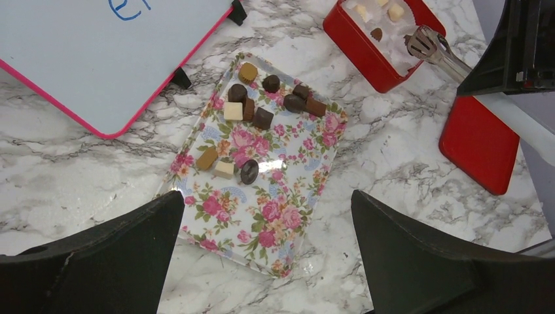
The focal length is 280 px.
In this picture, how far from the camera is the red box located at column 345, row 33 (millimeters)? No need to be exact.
499
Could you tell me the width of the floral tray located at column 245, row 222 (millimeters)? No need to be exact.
212
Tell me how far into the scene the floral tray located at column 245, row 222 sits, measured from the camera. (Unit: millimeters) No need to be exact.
406
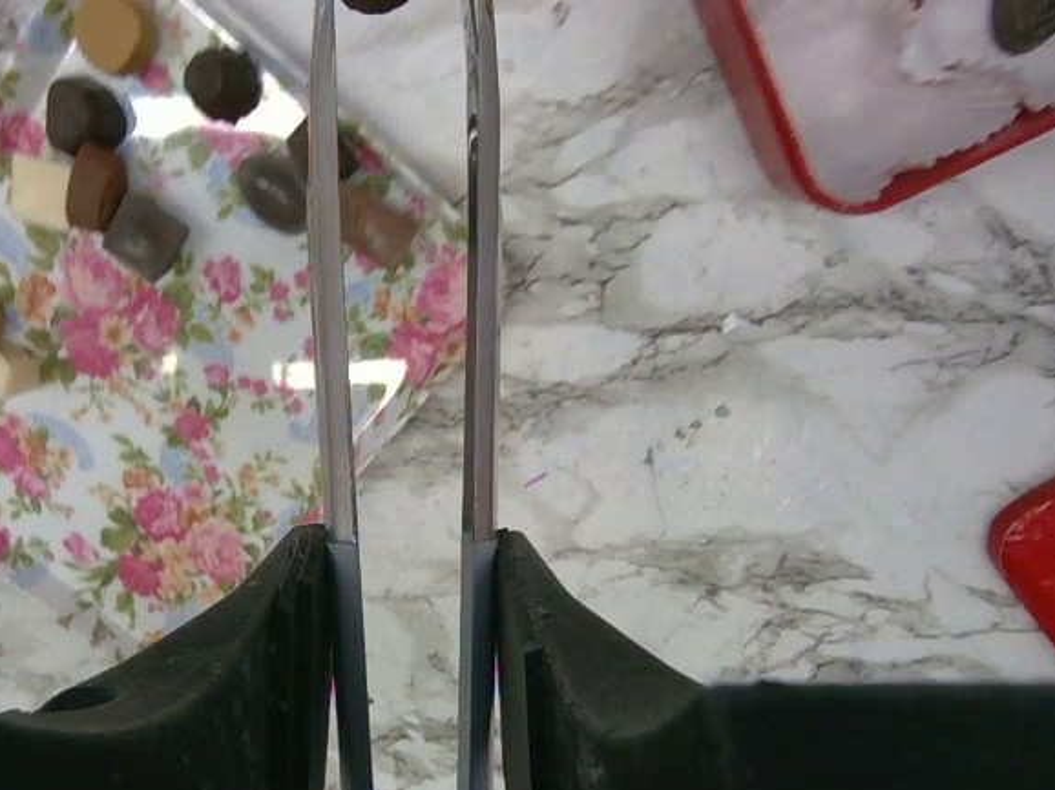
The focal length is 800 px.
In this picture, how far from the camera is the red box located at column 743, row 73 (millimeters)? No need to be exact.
254
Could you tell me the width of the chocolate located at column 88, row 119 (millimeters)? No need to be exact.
30
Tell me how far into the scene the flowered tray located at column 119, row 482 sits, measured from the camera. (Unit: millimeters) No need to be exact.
390
